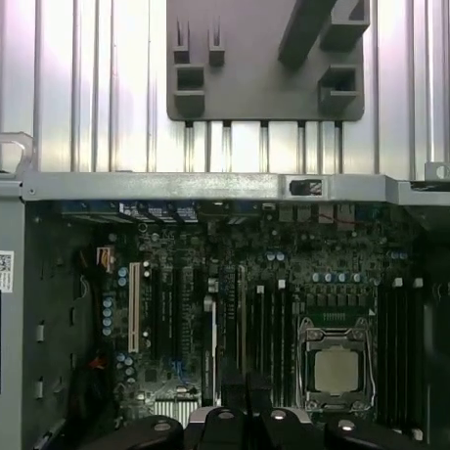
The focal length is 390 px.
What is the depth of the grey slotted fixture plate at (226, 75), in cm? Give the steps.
Physical size ≈ 20.6 cm
Edge pixels: (167, 60), (362, 60)
Size in the image = 362 − 167 = 195 px
Depth = focal length × physical size ÷ size in the image = 390 × 20.6 ÷ 195 = 41.2 cm
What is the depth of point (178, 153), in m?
0.408
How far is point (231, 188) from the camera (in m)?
0.236
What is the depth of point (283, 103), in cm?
40.5
